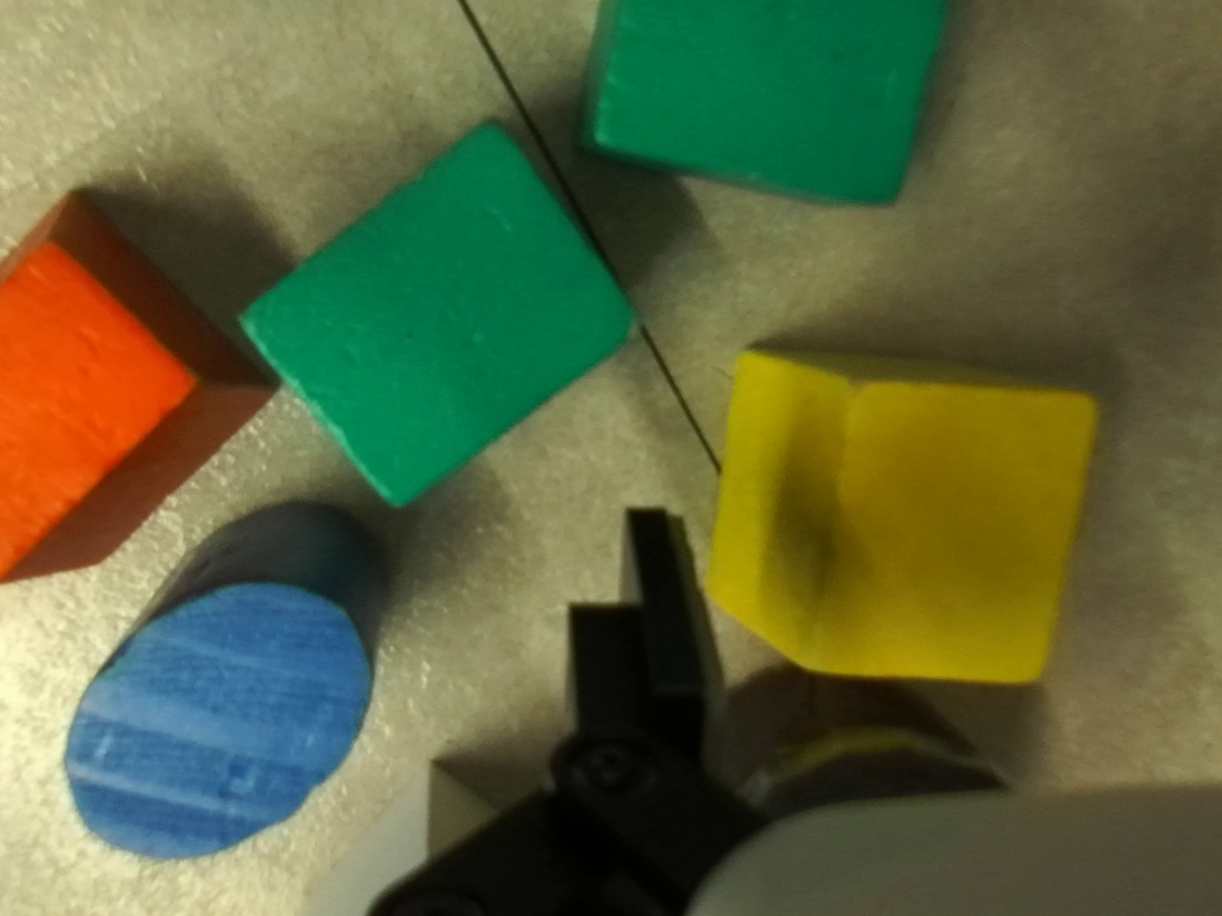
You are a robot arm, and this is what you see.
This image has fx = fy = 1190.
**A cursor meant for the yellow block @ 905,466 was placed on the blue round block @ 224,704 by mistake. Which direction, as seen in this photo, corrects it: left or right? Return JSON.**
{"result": "right"}

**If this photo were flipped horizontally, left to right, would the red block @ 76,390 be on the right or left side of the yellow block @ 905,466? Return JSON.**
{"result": "right"}

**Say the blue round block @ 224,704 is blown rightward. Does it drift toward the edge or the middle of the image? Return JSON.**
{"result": "the middle"}

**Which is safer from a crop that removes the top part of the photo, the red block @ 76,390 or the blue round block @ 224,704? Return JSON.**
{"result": "the blue round block"}

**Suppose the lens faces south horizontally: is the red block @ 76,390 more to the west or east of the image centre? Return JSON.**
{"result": "east"}

